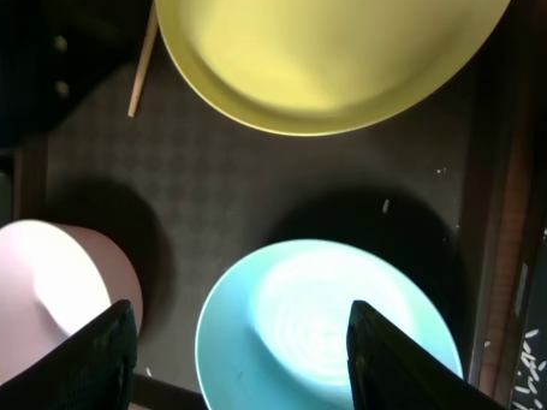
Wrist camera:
Judging by the camera view, is the light blue bowl at pixel 260,372 farther away than 12 inches from the gripper's fingertips, straight-line? Yes or no?
=> No
Must the yellow plate at pixel 310,54 travel right to line up horizontally with the gripper, which stays where it is? Yes or no?
=> No
Should the yellow plate at pixel 310,54 go down or up in the frame in order to reach the light blue bowl at pixel 260,372?
=> down
